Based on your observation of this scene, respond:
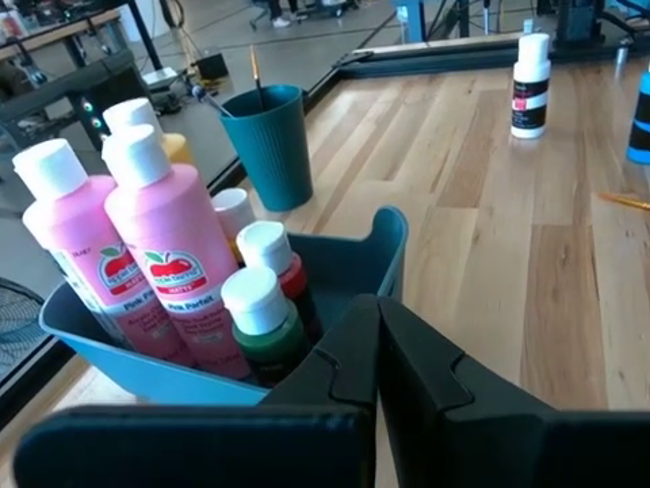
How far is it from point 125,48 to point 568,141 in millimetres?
4035

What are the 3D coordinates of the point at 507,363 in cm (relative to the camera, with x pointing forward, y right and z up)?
(25.6, 10.8, -7.1)

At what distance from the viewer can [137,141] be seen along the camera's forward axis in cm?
20.4

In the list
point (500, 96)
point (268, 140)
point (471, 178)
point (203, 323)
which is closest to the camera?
point (203, 323)

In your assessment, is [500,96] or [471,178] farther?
[500,96]

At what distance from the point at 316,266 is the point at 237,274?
0.385ft

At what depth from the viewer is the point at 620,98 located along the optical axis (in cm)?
49.3

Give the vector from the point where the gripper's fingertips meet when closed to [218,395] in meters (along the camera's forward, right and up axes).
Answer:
(0.100, -0.064, -0.052)

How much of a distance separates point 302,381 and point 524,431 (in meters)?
0.034

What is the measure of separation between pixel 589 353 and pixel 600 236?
11.5 cm

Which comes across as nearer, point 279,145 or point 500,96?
point 279,145

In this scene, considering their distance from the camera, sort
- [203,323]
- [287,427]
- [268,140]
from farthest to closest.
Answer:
[268,140], [203,323], [287,427]

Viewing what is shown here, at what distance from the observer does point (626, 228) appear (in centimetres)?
32.4

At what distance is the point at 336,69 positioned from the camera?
2.488ft

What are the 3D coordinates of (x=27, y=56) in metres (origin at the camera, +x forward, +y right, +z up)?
(2.939, -1.965, 1.243)

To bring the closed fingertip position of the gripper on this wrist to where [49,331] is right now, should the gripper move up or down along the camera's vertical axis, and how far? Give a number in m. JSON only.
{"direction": "down", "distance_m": 0.028}

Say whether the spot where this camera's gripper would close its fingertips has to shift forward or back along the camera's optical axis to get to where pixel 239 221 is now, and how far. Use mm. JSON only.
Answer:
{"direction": "forward", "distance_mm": 166}

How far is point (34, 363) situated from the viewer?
1.048 ft

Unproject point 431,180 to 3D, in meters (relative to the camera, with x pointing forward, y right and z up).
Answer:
(0.440, 0.107, 0.064)

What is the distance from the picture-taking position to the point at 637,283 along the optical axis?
0.920ft

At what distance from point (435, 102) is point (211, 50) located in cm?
484.9

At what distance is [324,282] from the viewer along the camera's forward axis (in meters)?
0.328

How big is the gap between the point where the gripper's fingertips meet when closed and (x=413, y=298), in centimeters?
21.4

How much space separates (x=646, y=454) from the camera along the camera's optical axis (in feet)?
0.113

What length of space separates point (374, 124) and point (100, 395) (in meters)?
0.445

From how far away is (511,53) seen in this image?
2.143ft
